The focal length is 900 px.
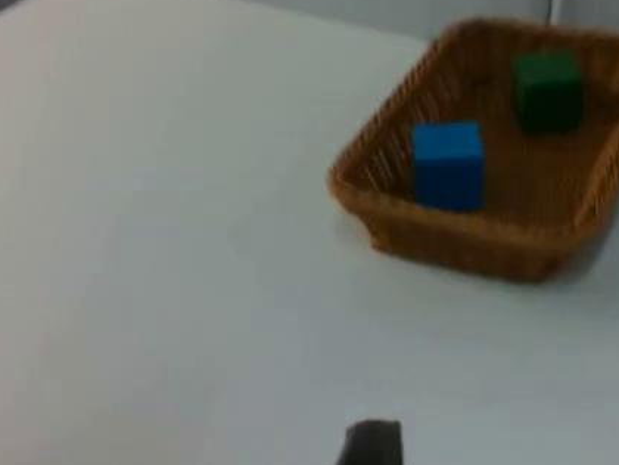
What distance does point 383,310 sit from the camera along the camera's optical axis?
623 mm

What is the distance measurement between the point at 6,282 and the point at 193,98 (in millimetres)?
277

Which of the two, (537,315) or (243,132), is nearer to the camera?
(537,315)

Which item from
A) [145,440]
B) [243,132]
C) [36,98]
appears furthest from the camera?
[36,98]

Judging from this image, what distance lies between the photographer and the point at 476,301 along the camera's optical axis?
2.032 ft

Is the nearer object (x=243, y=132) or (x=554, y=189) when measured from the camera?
(x=554, y=189)

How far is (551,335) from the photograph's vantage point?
0.59m

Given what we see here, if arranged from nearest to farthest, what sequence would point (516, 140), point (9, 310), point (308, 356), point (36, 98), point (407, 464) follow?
point (407, 464), point (308, 356), point (9, 310), point (516, 140), point (36, 98)

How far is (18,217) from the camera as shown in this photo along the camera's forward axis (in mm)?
758

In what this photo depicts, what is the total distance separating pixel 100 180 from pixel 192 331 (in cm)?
21.8

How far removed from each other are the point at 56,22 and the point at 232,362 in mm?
595

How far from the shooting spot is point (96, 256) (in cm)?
70.7

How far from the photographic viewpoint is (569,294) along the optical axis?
2.017 feet

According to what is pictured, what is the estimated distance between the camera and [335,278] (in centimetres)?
65.5

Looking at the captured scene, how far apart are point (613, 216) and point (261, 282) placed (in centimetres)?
27.2

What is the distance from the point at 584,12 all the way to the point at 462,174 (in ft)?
0.83

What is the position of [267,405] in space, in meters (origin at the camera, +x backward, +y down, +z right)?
(-0.569, 0.109, -0.026)

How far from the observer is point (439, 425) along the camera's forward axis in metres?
0.54

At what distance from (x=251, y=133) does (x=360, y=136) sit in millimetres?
167

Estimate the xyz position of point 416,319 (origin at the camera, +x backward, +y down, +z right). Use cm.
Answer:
(-61.3, 6.0, 7.3)

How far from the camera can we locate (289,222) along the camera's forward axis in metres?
0.71

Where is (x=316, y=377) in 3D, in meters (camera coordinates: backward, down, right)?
(-0.583, 0.094, 0.004)

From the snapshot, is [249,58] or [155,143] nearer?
[155,143]
